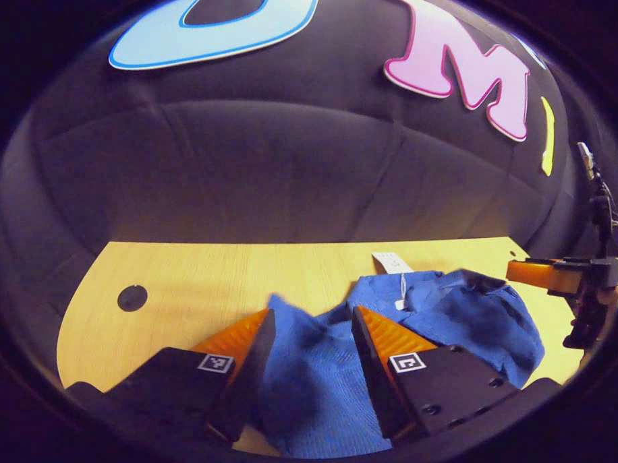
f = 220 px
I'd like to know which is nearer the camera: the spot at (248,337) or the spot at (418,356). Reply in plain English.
The spot at (418,356) is nearer.
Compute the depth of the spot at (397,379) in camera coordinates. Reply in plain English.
Its depth is about 6.0 cm.
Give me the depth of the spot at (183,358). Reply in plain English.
Looks like 6.9 cm.
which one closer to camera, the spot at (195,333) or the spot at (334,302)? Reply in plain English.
The spot at (195,333) is closest.
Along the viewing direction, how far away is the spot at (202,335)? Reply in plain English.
The depth is 23.7 cm.
